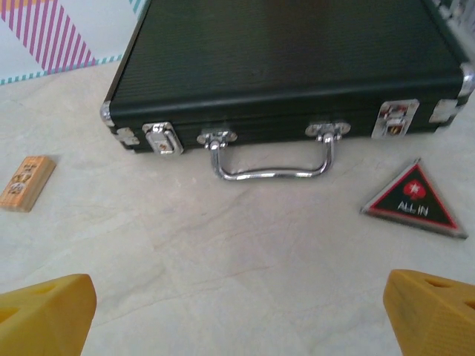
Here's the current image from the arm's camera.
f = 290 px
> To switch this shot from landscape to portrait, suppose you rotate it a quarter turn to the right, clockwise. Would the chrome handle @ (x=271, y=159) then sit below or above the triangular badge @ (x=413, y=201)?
Above
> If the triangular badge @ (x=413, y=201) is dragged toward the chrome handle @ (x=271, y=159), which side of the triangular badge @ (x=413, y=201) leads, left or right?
Left
